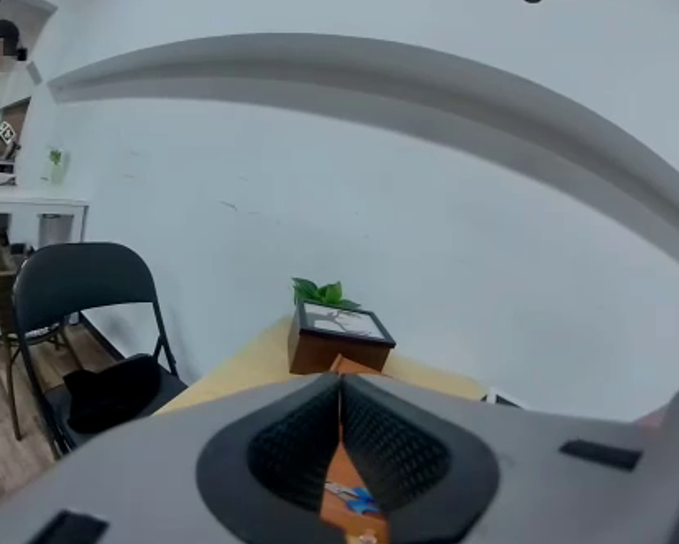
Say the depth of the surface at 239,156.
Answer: Close to 745 millimetres.
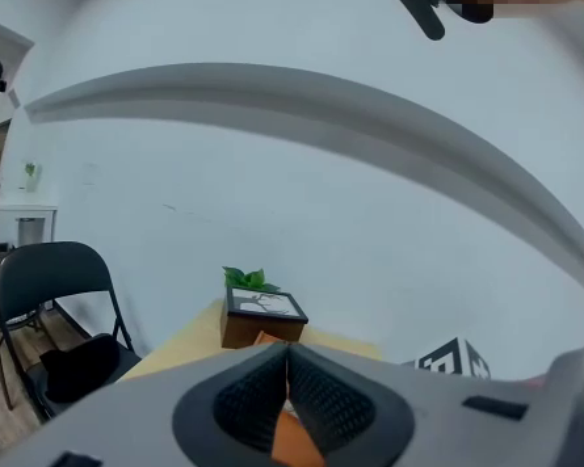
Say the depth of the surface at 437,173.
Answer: Close to 604 millimetres.
